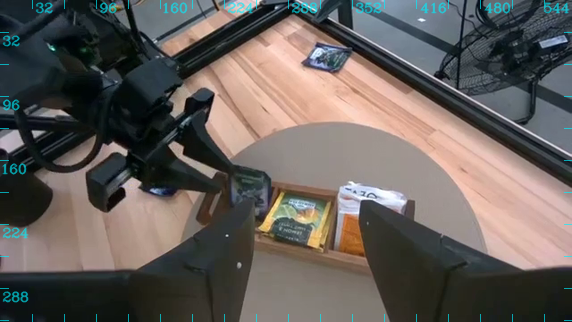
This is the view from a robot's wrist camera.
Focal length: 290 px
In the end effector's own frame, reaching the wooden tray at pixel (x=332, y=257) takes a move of 4 cm to the right, 14 cm down and 15 cm forward.
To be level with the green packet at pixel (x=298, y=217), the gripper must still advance 19 cm.
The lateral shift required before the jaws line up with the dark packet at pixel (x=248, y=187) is 5 cm to the left.
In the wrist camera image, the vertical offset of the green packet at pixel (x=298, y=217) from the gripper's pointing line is 12 cm down.
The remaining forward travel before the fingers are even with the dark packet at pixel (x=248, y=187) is 22 cm.
